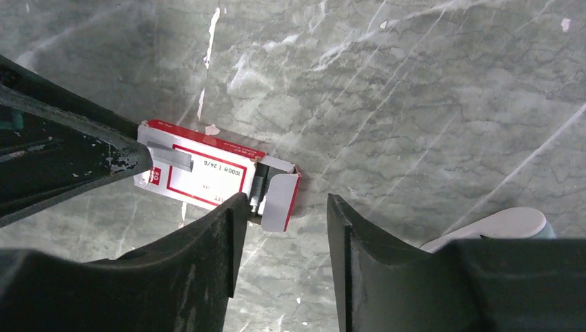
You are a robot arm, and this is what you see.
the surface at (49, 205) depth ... 12.4 centimetres
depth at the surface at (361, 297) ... 7.5 centimetres
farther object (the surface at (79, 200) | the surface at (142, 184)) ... The surface at (79, 200)
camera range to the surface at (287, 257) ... 18.4 centimetres
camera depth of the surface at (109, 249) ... 20.4 centimetres
